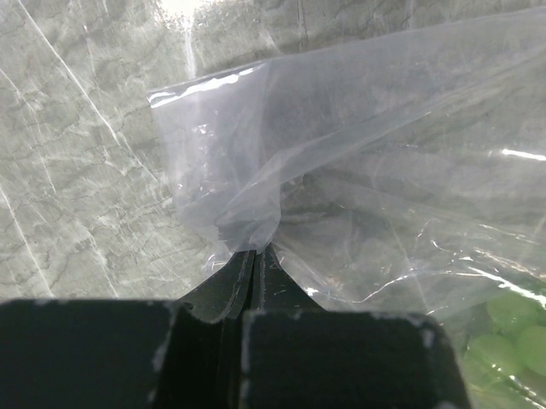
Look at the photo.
nearer the camera, pixel column 449, row 72 or pixel column 360, row 223: Pixel column 449, row 72
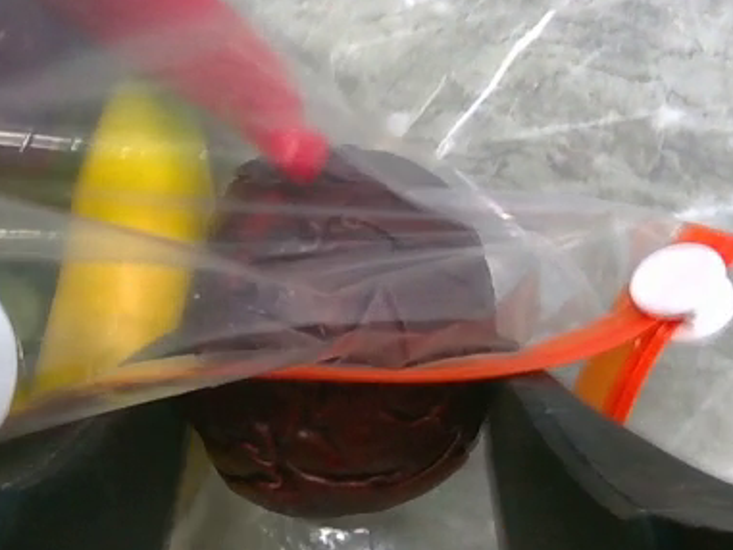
nearer the camera, pixel column 385, row 320 or pixel column 308, row 535: Pixel column 385, row 320
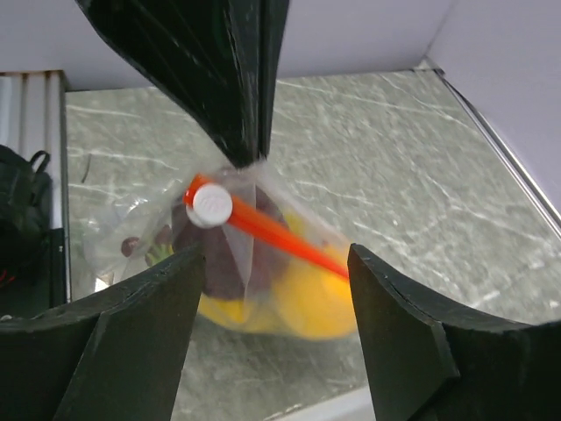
nearer the camera, pixel column 82, row 258 or pixel column 159, row 381: Pixel column 159, row 381
